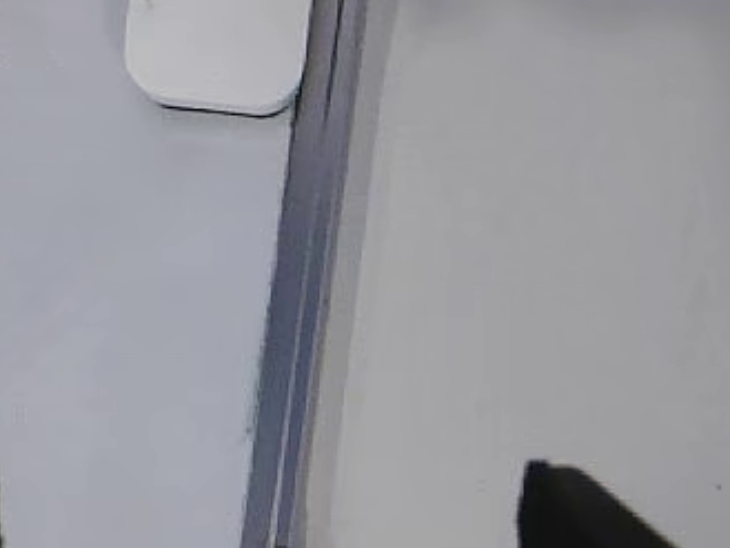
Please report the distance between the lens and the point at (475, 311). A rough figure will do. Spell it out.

fifteen inches

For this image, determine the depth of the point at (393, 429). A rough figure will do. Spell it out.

fifteen inches

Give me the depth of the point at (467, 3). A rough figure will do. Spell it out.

sixteen inches

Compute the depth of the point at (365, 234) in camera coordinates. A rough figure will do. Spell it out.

fifteen inches

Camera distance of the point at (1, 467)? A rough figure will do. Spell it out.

fourteen inches

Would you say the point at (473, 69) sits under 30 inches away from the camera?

yes

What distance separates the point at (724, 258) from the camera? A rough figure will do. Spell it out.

fifteen inches

